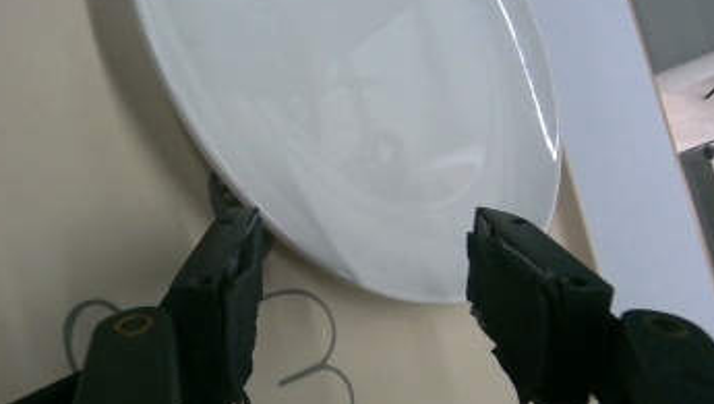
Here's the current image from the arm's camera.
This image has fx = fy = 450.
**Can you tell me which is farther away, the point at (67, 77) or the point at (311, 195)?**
the point at (311, 195)

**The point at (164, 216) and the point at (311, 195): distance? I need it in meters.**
~0.048 metres

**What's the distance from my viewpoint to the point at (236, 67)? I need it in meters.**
~0.139 metres

